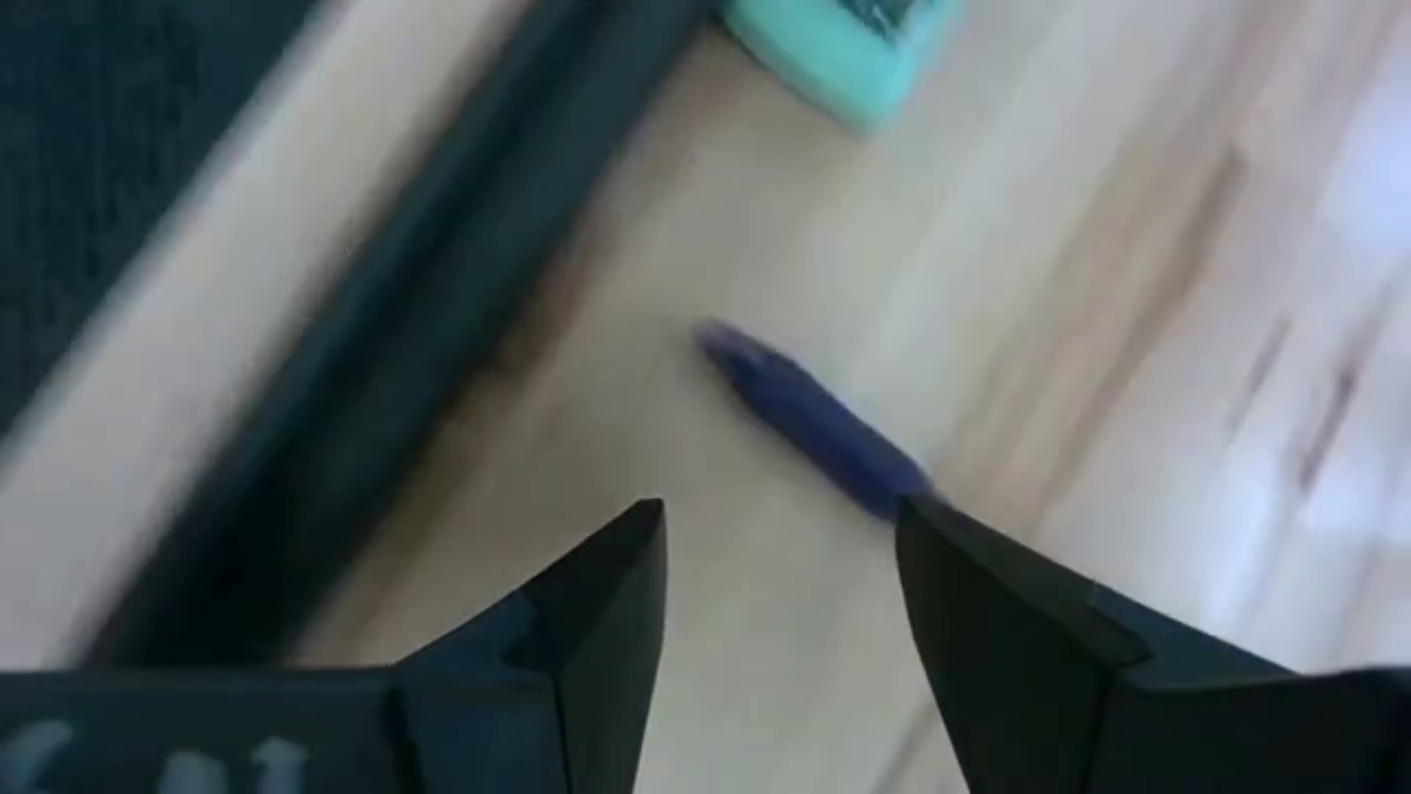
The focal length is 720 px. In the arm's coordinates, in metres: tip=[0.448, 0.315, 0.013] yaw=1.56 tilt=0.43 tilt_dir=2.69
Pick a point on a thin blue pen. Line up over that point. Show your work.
Thin blue pen: at (821, 426)
Spot straight below the gripper: (778, 528)
Gap right in the image ≈ 0.005 m
Gap up in the image ≈ 0.016 m
Image right, in the arm's axes = (cos(yaw), sin(yaw)) = (cos(1.56), sin(1.56)) = (0.011, 1.000)
Image up, in the arm's axes = (-sin(yaw), cos(yaw)) = (-1.000, 0.011)
Move = gap right × image right + gap up × image up = 0.005 × (0.011, 1.000) + 0.016 × (-1.000, 0.011) = (-0.016, 0.005) m
Goal = tip + move = (0.448, 0.315) + (-0.016, 0.005) = (0.432, 0.320) m
Distance to move = √((-0.016)² + 0.005²) = 0.017 m
Lined up before the move (within 0.02 m)? 0.017 < 0.02, so yes
